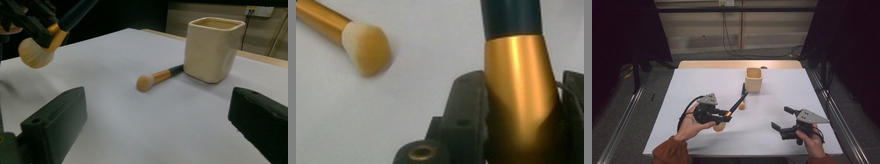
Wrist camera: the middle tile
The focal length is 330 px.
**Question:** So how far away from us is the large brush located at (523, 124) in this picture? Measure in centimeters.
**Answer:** 7.3 cm or so.

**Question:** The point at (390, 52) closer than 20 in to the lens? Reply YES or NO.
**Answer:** YES

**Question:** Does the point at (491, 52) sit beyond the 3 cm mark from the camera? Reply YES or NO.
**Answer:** YES

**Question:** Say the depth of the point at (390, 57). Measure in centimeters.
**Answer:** Its depth is about 25.4 cm.

